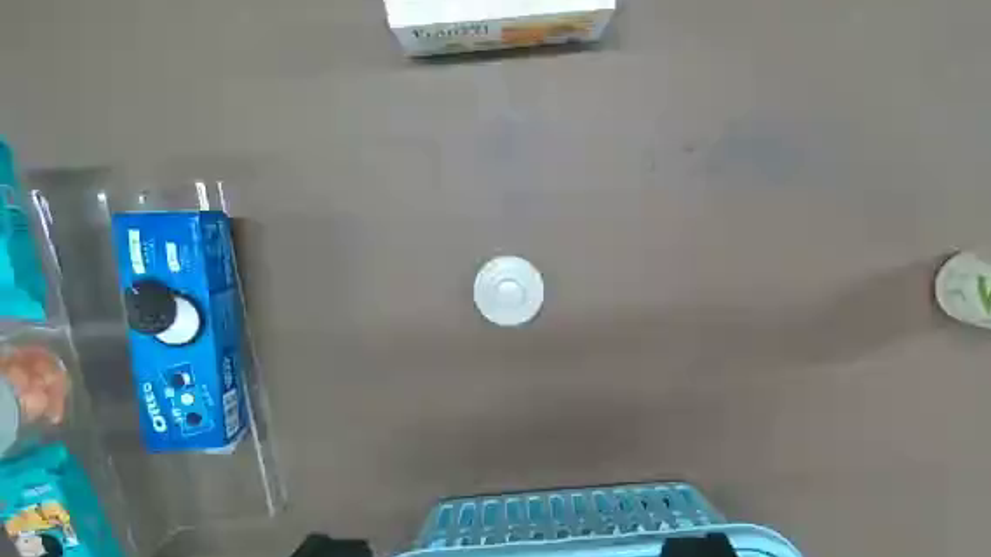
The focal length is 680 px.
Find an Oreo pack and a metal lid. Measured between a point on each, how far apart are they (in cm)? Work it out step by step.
Oreo pack: at (175, 329), depth ≈ 48.3 cm
Metal lid: at (505, 289), depth ≈ 57.5 cm
Difference in the image plane ≈ 23.4 cm
Depth difference = 57.5 - 48.3 = 9.2 cm
Distance = √(difference in the image plane² + depth difference²) = √(23.4² + 9.2²) = 25.1 cm
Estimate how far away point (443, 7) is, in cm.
45.0
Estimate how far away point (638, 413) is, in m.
0.613
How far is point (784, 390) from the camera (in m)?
0.621
